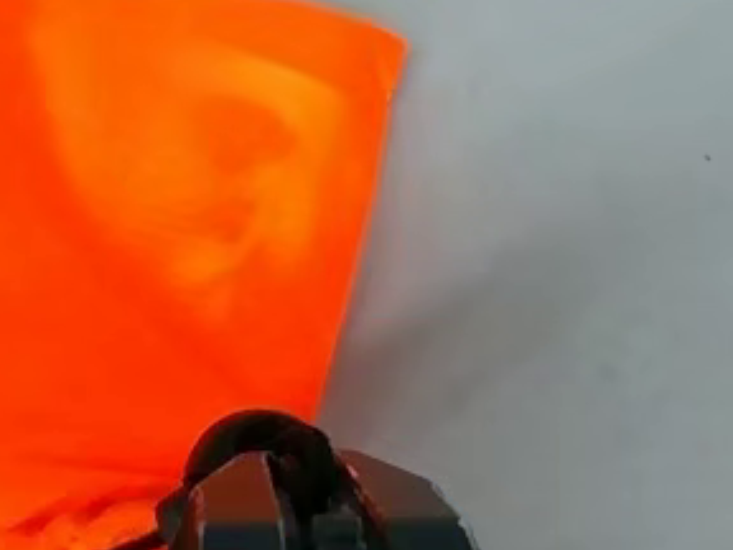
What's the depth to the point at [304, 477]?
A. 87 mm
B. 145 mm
A
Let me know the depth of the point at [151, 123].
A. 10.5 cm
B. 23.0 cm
B
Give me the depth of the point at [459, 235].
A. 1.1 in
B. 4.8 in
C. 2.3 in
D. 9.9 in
D
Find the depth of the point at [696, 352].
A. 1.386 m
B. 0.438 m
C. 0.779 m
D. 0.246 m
D
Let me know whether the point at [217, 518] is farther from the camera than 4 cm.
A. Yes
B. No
A
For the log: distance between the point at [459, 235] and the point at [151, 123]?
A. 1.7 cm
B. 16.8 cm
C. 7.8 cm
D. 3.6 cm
C
